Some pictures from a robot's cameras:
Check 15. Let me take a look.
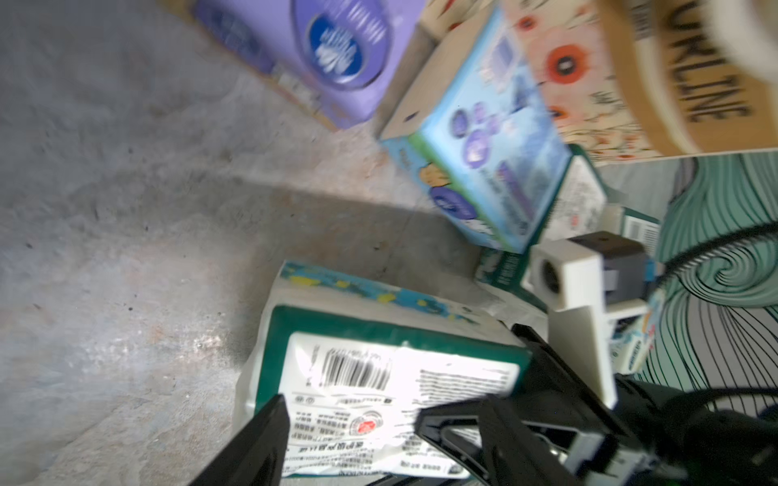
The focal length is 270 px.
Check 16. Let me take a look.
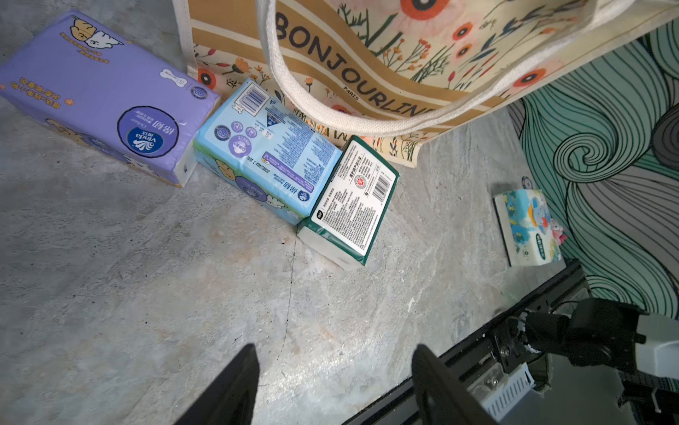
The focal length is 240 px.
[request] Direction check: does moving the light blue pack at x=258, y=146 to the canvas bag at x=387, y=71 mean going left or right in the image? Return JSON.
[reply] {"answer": "right"}
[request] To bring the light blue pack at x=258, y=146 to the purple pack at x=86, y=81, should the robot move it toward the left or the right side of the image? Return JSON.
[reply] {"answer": "left"}
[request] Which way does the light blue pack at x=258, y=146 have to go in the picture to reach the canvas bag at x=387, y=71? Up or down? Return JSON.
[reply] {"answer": "up"}
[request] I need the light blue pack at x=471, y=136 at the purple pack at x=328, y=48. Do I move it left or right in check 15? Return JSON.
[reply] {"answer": "left"}
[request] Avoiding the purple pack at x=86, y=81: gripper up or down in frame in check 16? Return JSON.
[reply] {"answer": "down"}
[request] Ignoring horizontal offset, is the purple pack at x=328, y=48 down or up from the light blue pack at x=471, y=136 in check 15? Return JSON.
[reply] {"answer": "up"}
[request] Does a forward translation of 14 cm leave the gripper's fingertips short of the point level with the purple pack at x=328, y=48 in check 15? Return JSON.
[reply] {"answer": false}
